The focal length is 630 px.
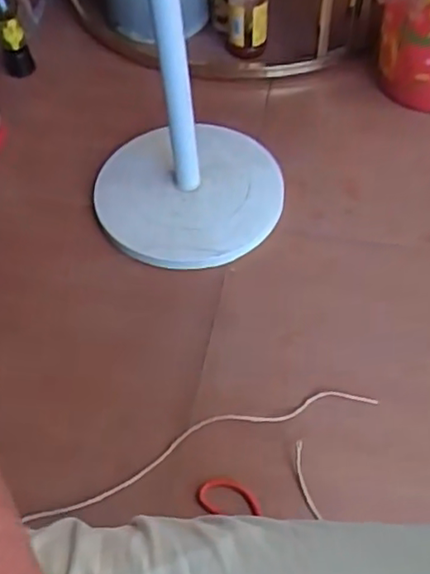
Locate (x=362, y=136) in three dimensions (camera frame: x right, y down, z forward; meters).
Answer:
(0.253, -0.254, 1.100)

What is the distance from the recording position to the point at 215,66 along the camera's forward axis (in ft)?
4.031

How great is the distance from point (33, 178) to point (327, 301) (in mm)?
563

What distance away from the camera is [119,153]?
43.32 inches

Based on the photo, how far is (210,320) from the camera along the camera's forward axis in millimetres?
903

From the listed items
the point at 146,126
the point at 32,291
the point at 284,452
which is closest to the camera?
the point at 284,452

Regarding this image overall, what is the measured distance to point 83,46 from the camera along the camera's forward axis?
1.273 meters

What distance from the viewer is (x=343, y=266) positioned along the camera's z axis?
961mm

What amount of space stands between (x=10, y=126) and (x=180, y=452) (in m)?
0.780

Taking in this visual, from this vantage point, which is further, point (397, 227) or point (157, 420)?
point (397, 227)

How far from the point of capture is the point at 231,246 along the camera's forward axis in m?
0.969

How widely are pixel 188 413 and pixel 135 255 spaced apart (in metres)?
0.276

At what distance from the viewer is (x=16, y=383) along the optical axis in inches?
34.38

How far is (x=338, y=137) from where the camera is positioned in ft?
3.632

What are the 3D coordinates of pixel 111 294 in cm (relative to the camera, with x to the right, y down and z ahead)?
(-15.4, 1.3, 94.1)

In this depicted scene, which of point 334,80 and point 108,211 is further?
point 334,80

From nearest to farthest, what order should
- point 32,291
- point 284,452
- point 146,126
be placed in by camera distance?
point 284,452, point 32,291, point 146,126

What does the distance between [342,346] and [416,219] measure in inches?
10.13

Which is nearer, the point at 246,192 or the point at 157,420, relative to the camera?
the point at 157,420

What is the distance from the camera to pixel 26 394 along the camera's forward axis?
866mm

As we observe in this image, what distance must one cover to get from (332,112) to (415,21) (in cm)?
19.3

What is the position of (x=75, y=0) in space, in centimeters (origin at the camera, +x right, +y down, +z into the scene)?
(-28.6, -58.7, 137.3)

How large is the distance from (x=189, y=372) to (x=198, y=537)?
548 mm
